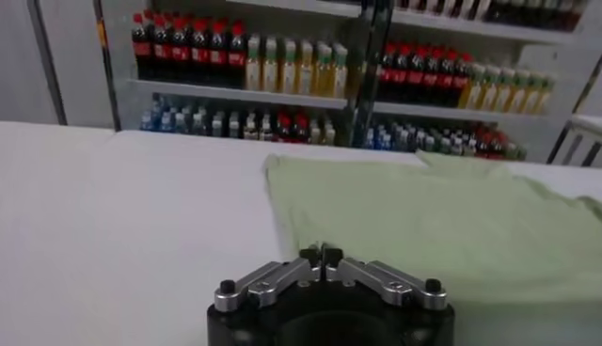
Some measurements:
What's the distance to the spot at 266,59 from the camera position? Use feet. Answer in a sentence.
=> The depth is 4.1 feet.
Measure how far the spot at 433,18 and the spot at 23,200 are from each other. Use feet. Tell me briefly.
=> Around 4.6 feet.
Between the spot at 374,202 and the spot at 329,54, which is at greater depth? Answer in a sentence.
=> The farther one is the spot at 329,54.
